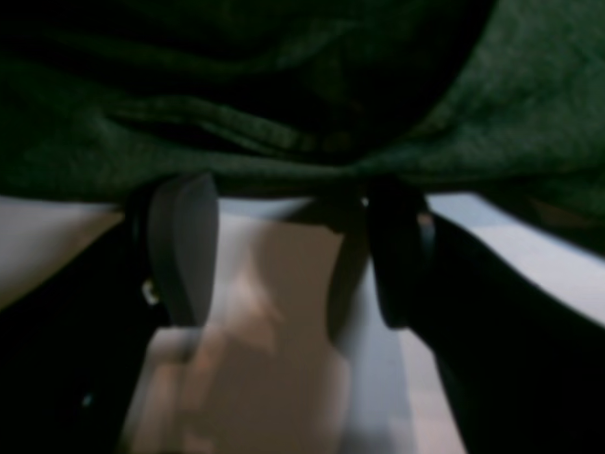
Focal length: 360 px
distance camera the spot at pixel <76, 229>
116 mm
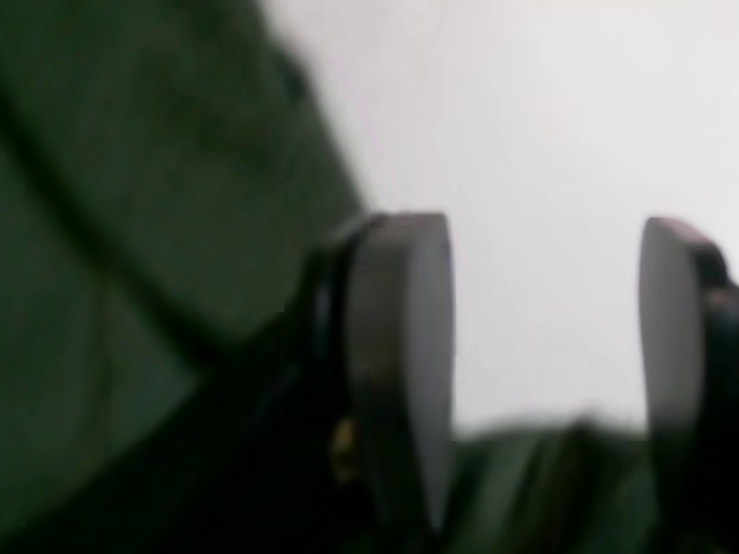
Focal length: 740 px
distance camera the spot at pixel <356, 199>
194 mm
